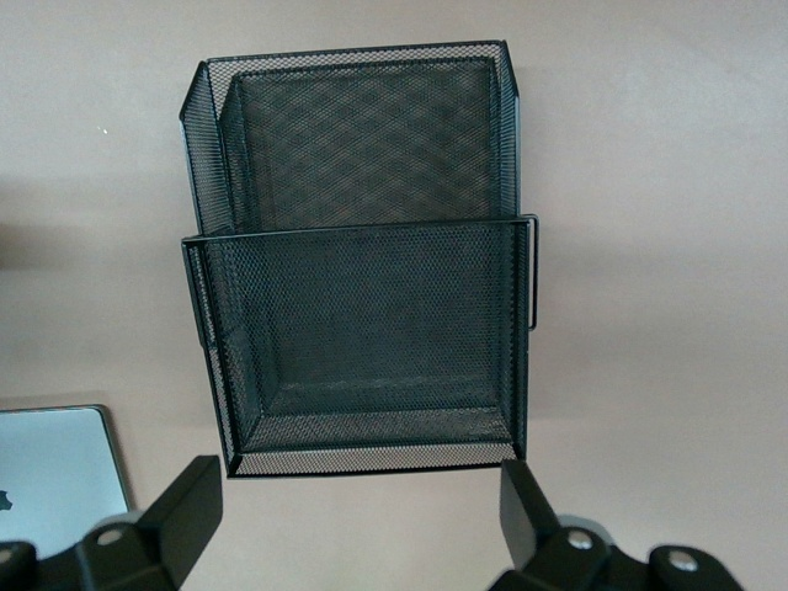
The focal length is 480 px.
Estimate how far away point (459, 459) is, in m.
0.40
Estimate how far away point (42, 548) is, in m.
0.60
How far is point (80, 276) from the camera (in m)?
0.50
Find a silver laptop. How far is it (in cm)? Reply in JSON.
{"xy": [62, 485], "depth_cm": 57.3}
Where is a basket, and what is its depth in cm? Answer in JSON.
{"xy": [365, 347], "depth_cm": 51.5}
